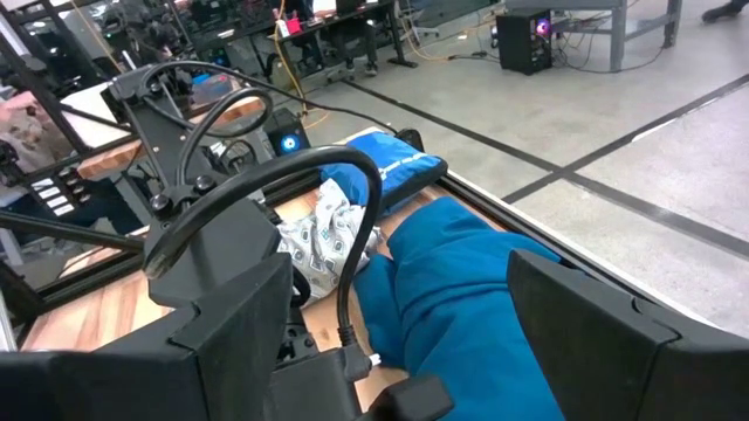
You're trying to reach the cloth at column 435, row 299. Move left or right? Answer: Right.
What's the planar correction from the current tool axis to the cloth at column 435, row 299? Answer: 4.8cm to the right, 15.0cm down.
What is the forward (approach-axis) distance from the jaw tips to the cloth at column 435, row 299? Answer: Around 21.1cm.
